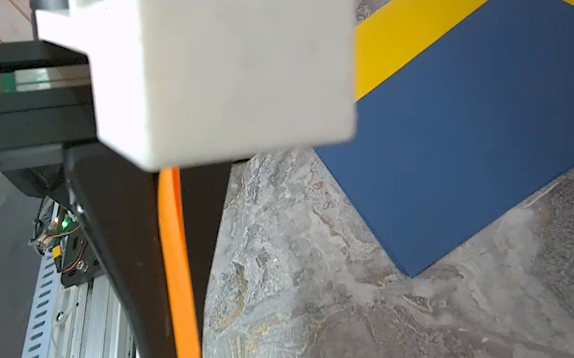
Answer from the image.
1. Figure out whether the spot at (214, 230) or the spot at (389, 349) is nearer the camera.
the spot at (214, 230)
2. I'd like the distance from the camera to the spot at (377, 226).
36.9 centimetres
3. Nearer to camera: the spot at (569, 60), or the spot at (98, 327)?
the spot at (569, 60)
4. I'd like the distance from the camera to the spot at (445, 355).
31.0 centimetres
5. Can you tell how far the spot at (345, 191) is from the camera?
39.6 centimetres
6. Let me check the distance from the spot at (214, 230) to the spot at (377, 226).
25.8 centimetres
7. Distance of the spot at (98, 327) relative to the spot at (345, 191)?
26.3 centimetres
